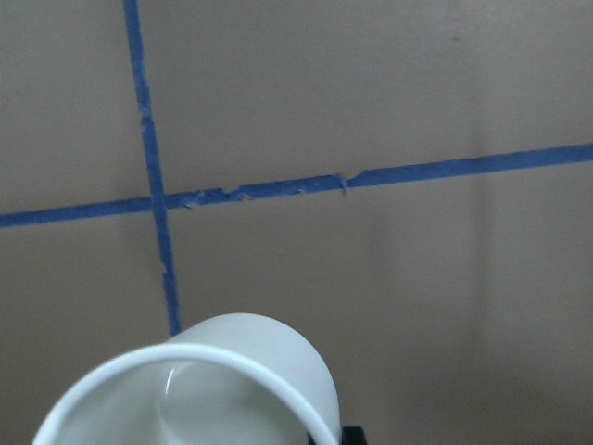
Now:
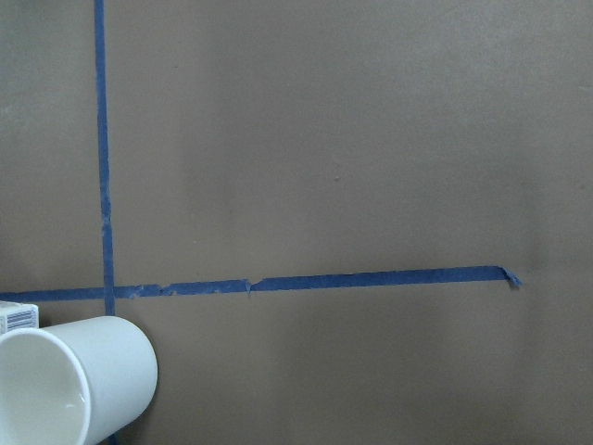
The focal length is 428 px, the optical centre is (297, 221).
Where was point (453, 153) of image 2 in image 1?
out of view
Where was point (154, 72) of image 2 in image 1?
out of view
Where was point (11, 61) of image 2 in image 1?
out of view
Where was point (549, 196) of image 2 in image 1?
out of view
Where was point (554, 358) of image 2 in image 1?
out of view
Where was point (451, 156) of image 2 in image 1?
out of view
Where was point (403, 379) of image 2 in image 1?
out of view
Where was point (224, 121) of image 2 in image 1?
out of view
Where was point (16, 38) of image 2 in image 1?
out of view
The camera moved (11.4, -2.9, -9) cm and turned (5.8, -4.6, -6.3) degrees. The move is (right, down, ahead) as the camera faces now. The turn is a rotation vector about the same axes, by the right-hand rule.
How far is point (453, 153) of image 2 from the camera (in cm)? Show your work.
In image 1: out of view, so can't triangulate
Depth ≈ 30.1 cm
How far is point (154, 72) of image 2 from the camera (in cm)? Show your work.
In image 1: out of view, so can't triangulate
Depth ≈ 36.6 cm
